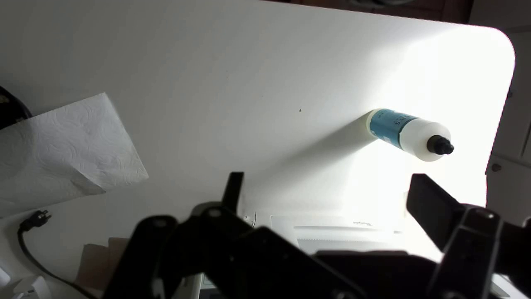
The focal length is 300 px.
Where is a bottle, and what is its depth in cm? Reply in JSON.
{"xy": [417, 135], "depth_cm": 45.4}
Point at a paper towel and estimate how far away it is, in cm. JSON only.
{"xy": [69, 156], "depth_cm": 56.1}
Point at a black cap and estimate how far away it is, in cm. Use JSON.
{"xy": [439, 145], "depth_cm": 43.2}
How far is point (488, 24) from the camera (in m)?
1.125
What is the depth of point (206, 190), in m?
0.619
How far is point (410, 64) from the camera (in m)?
0.595
